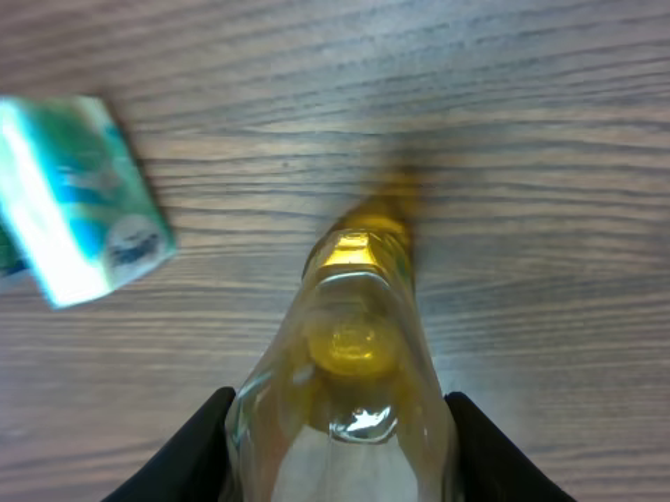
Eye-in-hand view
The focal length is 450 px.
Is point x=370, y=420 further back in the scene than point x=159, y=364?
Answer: No.
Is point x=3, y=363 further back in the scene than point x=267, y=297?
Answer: Yes.
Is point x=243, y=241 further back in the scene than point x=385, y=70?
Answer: Yes.
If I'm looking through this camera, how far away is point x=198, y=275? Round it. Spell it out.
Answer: Twenty-two centimetres.
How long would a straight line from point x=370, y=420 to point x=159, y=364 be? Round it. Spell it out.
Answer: Twenty centimetres.
